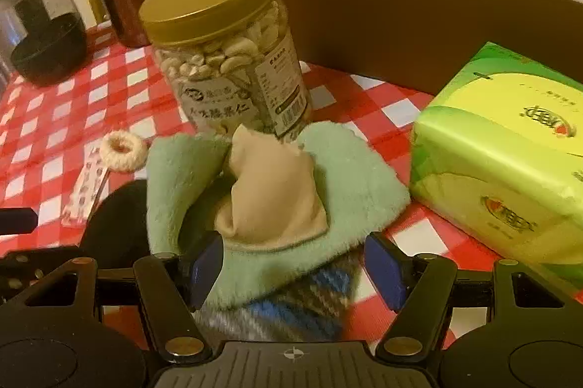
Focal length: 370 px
How much distance separates the camera from the beige cloth at pixel (273, 209) (cm)? No need to be exact. Just the number.
=> 20
How much distance separates the camera from the green tissue pack (cm)? No need to be exact. Just the number.
=> 15
How much distance separates the camera from the pale green fleecy cloth at pixel (362, 193) (cm)? No need to be exact. Just the number.
=> 22
teleop here, will the beige cloth at pixel (273, 209) fit between the pads at 10 cm open?
=> yes
